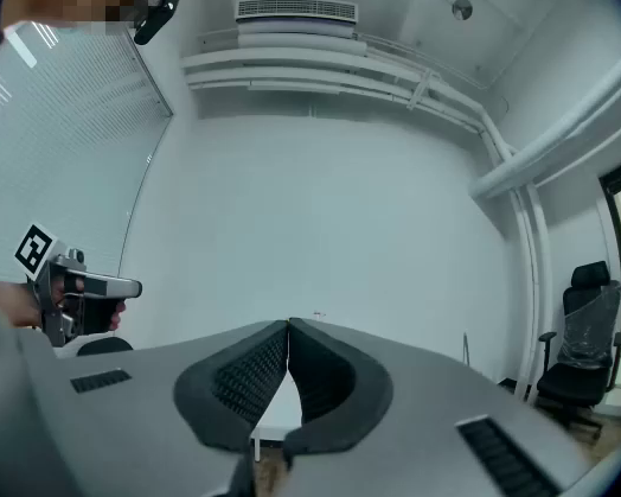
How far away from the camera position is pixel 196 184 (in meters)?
1.16

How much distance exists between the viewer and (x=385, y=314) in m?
1.16

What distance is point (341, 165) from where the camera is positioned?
1.33 metres

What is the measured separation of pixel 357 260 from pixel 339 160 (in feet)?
2.62

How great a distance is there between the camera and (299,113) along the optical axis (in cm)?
140.1

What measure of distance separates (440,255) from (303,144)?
56.38 inches

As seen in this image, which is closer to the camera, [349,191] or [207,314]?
[207,314]

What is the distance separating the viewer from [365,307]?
1154mm

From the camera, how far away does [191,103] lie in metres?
1.11

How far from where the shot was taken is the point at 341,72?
107.0 cm

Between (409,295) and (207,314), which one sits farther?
(409,295)

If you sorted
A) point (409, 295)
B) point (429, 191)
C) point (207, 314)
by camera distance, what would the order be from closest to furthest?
point (207, 314) < point (409, 295) < point (429, 191)

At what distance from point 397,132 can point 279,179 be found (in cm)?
131.1

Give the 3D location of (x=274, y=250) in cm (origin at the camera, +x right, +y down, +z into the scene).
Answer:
(-23.4, 1.7, 114.8)

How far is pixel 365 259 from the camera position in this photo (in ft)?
3.98

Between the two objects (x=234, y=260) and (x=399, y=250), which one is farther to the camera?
(x=399, y=250)

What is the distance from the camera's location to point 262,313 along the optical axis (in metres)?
1.07

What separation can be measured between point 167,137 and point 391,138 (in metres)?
1.95

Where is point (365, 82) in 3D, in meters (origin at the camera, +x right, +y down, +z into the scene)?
(0.503, -1.375, 1.127)

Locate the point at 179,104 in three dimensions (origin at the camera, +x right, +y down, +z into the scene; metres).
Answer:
(-1.060, -1.167, 0.968)

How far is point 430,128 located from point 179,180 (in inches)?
102.76

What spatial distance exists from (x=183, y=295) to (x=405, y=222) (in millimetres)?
1686

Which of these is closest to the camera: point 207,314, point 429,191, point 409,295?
point 207,314
